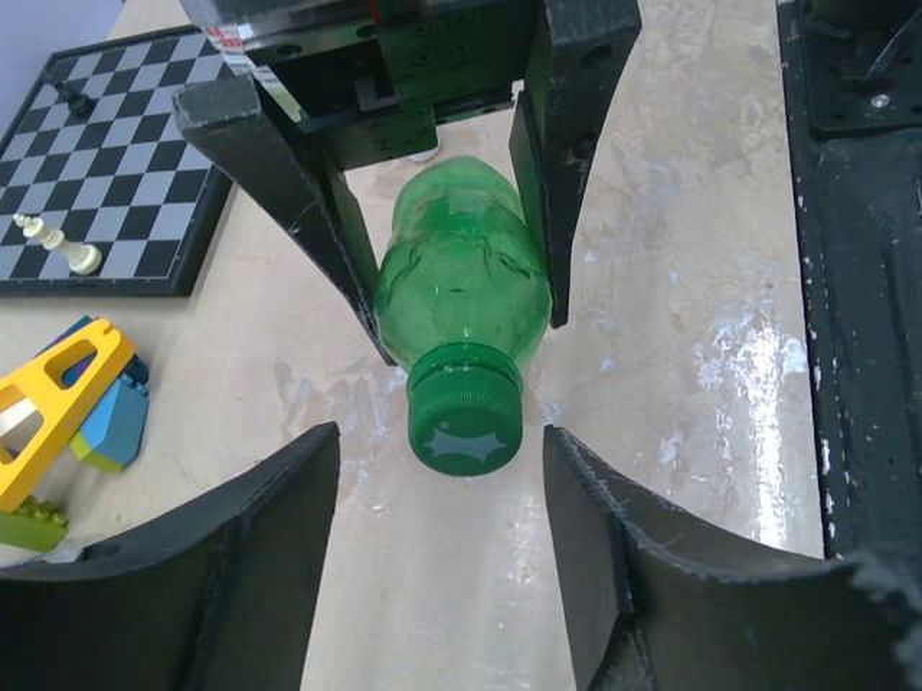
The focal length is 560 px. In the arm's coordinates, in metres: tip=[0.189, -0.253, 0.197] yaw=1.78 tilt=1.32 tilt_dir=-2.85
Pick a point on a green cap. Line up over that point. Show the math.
Green cap: at (464, 418)
Spot straight below the gripper: (439, 442)
Offset right in the picture ≈ 0.011 m
Offset up in the picture ≈ 0.002 m
Picture right, in the arm's axes = (cos(yaw), sin(yaw)) = (cos(1.78), sin(1.78)) = (-0.208, 0.978)
Picture up, in the arm's axes = (-sin(yaw), cos(yaw)) = (-0.978, -0.208)
Move = offset right × picture right + offset up × picture up = 0.011 × (-0.208, 0.978) + 0.002 × (-0.978, -0.208) = (-0.004, 0.010) m
Goal = tip + move = (0.189, -0.253) + (-0.004, 0.010) = (0.185, -0.243) m
Distance to move = √((-0.004)² + 0.010²) = 0.011 m
Already lined up (within 0.02 m)? 0.011 < 0.02, so yes
